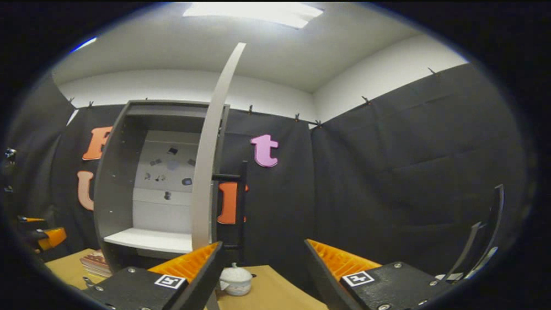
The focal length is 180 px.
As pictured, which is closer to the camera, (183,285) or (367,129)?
(183,285)

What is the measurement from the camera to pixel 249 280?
1.684 ft

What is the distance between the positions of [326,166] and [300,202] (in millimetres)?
339

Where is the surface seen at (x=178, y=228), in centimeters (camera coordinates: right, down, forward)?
(-45.9, 38.4, 67.0)

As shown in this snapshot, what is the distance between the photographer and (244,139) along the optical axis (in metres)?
1.18

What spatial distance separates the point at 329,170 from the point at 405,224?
65.3 cm

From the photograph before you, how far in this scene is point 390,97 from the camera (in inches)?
33.55

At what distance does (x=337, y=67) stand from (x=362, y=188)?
213.8cm

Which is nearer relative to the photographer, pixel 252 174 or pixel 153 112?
pixel 153 112

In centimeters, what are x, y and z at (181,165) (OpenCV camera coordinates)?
(-45.9, 4.7, 77.4)

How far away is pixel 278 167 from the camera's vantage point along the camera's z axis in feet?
3.79

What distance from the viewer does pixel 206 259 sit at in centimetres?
9.7

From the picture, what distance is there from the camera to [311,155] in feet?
4.27

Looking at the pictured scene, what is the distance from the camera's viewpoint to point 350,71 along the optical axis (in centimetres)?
205.7

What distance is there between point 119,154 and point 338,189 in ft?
3.81

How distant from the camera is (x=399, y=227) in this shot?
1.999 feet

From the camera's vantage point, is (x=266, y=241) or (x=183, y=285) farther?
(x=266, y=241)

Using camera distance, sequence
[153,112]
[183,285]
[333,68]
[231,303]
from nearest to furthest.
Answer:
[183,285], [231,303], [153,112], [333,68]

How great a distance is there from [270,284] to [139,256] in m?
0.68

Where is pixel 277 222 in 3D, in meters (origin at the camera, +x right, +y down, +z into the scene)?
(0.019, 0.460, 0.994)

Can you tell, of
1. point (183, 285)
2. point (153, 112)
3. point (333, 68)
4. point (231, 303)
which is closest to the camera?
point (183, 285)

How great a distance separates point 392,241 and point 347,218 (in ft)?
1.07

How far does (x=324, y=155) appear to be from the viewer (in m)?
1.24
